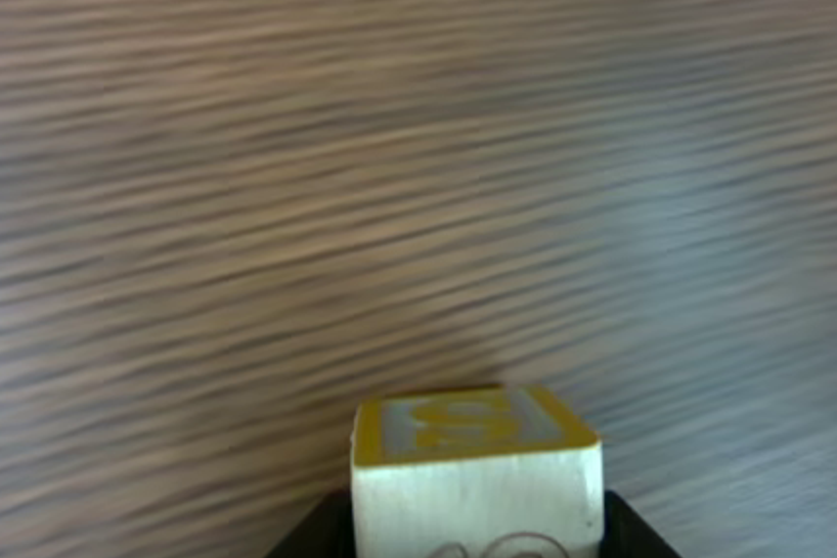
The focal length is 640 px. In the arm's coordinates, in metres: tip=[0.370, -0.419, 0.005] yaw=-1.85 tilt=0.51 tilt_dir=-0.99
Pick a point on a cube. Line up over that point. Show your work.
Cube: at (480, 478)
Spot straight below the gripper: (476, 524)
Error right in the image ≈ -0.006 m
Error up in the image ≈ 0.014 m
Image right, in the arm's axes = (cos(yaw), sin(yaw)) = (cos(-1.85), sin(-1.85)) = (-0.276, -0.961)
Image up, in the arm's axes = (-sin(yaw), cos(yaw)) = (0.961, -0.276)
Move = error right × image right + error up × image up = -0.006 × (-0.276, -0.961) + 0.014 × (0.961, -0.276) = (0.015, 0.002) m
Target = tip + move = (0.370, -0.419) + (0.015, 0.002) = (0.385, -0.417) m
Distance to move = √(0.015² + 0.002²) = 0.015 m
Already lined up (within 0.02 m)? 0.015 < 0.02, so yes
